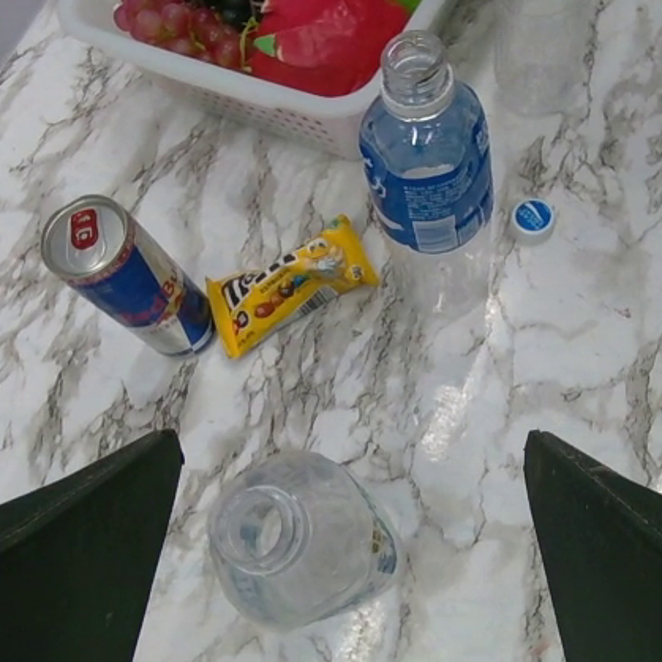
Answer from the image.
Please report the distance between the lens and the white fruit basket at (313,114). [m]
0.377 m.

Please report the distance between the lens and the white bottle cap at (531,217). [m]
0.432 m.

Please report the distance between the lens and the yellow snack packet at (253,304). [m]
0.425 m.

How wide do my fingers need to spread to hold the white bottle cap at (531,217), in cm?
2.8 cm.

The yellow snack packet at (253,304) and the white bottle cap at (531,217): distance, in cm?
20.2 cm.

